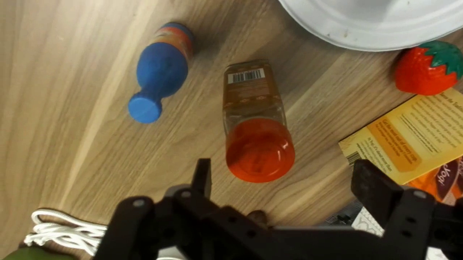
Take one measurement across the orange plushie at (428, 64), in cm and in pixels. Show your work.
True size ≈ 4.2 cm
Endpoints: (428, 42), (428, 95)
Size in pixels = 95 - 42 = 53 px
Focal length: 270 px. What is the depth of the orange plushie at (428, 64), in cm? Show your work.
Depth = focal length · true size / size in pixels = 270 · 4.2 / 53 = 21.4 cm
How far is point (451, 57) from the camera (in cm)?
19.9
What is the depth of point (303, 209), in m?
0.370
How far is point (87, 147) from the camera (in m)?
0.299
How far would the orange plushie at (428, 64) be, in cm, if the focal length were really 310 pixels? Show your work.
Depth = focal length · true size / size in pixels = 310 · 4.2 / 53 = 24.6 cm
